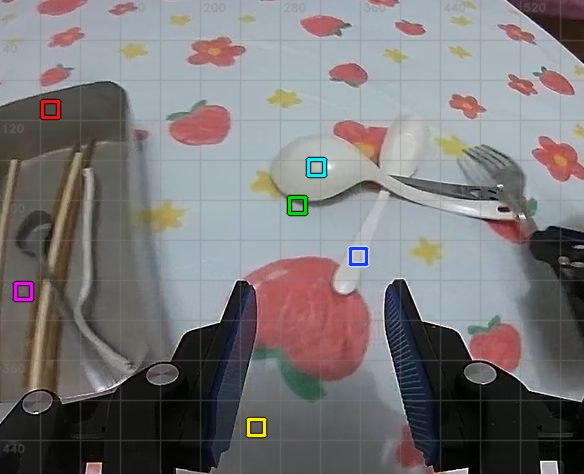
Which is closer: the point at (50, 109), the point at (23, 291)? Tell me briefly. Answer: It looks like the point at (23, 291) is nearer.
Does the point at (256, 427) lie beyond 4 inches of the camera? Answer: Yes
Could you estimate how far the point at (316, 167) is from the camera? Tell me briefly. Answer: 10.8 inches or so.
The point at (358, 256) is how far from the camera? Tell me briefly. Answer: Roughly 9.9 inches from the viewpoint.
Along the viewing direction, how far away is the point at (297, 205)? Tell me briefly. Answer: About 10.9 inches from the camera.
